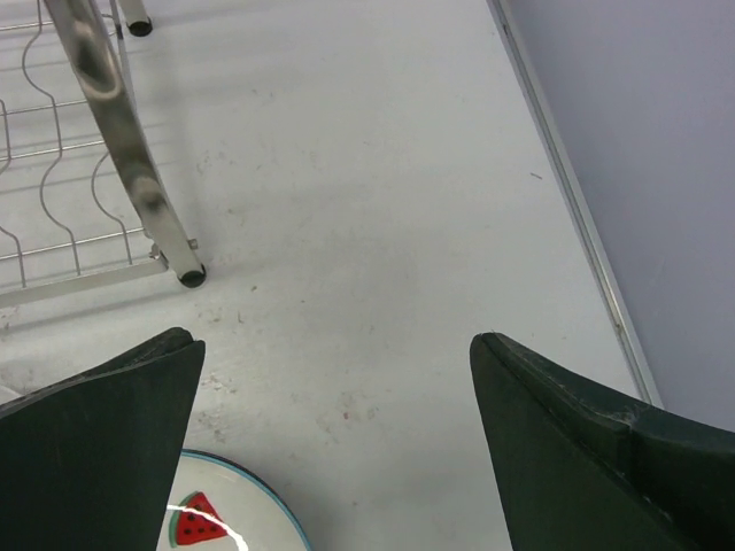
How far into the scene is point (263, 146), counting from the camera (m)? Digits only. 0.463
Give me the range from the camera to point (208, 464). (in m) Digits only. 0.313
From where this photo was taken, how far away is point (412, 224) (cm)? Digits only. 46.5
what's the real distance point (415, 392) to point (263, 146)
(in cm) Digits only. 26.2
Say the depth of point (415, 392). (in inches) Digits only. 16.5
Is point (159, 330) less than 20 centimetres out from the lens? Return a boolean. False
